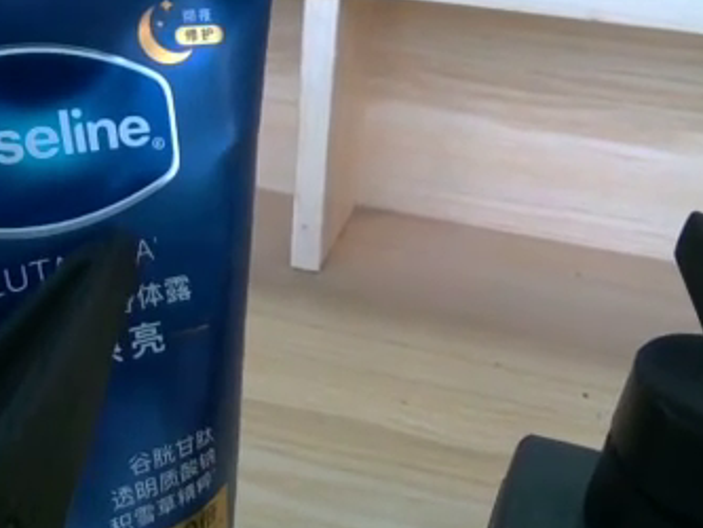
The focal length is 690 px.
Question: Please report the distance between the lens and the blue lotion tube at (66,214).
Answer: ~11.3 cm

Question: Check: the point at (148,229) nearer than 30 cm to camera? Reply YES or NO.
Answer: YES

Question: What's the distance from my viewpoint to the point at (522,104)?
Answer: ~42.1 cm

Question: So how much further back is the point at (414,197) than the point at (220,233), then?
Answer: ~34.0 cm

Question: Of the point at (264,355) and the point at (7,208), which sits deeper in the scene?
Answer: the point at (264,355)

